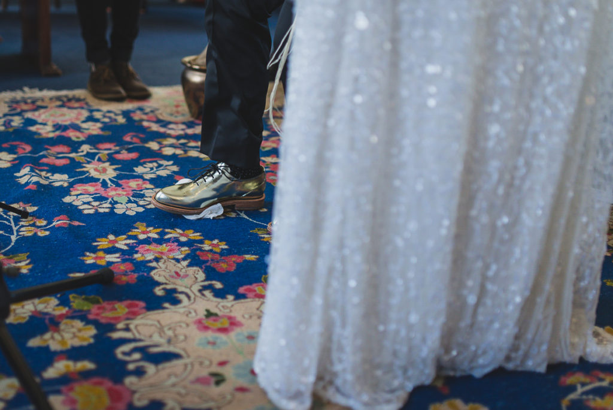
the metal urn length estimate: 21 cm.
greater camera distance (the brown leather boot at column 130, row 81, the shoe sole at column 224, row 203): The brown leather boot.
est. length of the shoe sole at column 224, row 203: 28 cm.
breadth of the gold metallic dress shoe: 10 cm.
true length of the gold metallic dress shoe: 29 cm.
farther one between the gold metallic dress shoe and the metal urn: The metal urn.
